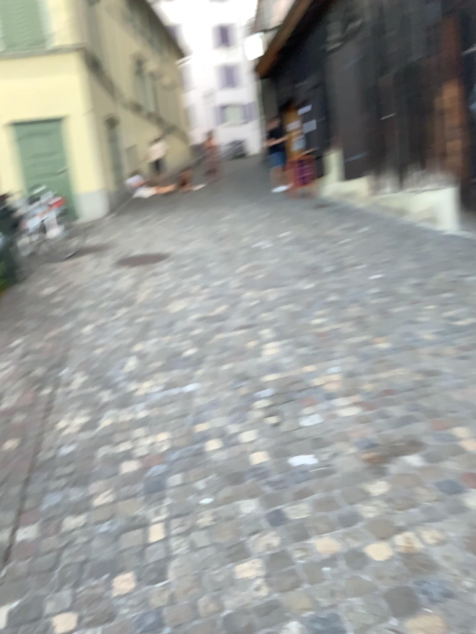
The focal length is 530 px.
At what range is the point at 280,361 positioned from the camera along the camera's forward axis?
3.41 meters

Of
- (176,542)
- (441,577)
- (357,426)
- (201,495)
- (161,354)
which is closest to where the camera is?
(441,577)

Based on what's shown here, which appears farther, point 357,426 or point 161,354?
point 161,354

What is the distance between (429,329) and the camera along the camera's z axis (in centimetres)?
364

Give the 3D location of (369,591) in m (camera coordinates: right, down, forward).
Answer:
(0.40, 0.84, 1.59)

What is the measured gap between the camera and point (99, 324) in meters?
4.66

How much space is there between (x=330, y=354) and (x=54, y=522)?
1.95 meters

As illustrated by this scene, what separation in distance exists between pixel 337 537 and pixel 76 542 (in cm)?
96

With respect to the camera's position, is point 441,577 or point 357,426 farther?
point 357,426

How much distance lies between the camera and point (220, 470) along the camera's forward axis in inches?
91.0

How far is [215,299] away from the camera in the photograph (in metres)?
4.98

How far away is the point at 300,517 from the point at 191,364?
1.73m

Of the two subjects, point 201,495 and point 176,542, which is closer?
point 176,542

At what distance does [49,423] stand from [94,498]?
86 centimetres

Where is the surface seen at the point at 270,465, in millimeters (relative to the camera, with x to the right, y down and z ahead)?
(144, 672, 2301)

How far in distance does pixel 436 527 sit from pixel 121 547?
111 cm

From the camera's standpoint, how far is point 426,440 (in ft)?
7.67

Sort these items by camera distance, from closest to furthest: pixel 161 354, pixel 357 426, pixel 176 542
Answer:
pixel 176 542
pixel 357 426
pixel 161 354

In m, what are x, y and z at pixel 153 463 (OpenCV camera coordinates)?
(-0.38, 0.70, 2.43)

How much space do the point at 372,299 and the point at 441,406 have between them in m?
1.92

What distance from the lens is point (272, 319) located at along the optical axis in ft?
13.9

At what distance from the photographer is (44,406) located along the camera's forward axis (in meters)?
3.19

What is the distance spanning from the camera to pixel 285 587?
1654 mm
